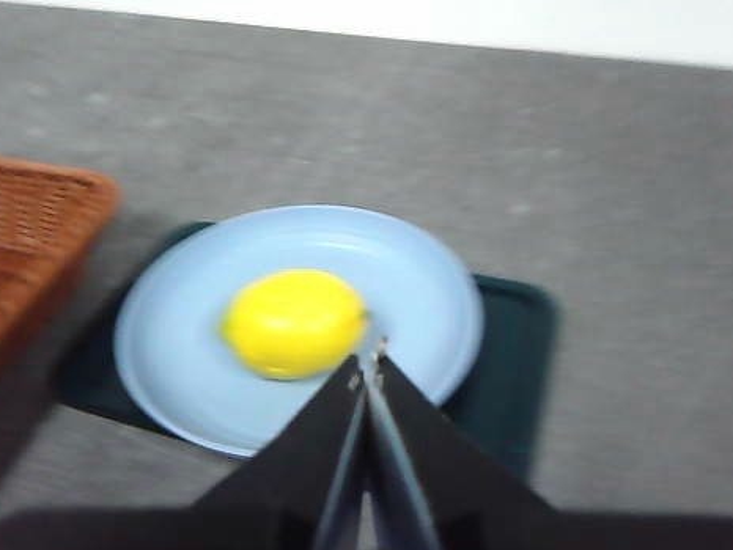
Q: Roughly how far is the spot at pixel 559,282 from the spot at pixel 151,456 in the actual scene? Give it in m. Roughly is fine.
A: 0.27 m
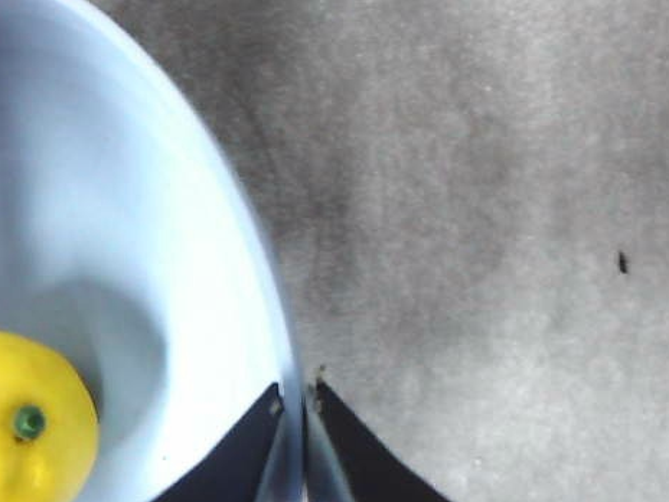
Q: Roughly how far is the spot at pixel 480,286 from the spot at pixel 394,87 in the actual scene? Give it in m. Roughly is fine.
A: 0.07 m
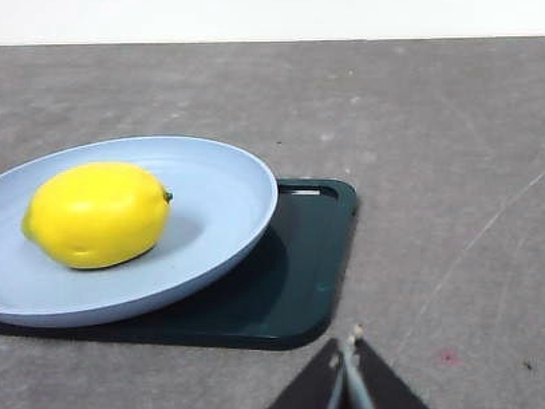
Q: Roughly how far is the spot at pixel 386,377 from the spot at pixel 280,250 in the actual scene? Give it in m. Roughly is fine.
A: 0.27 m
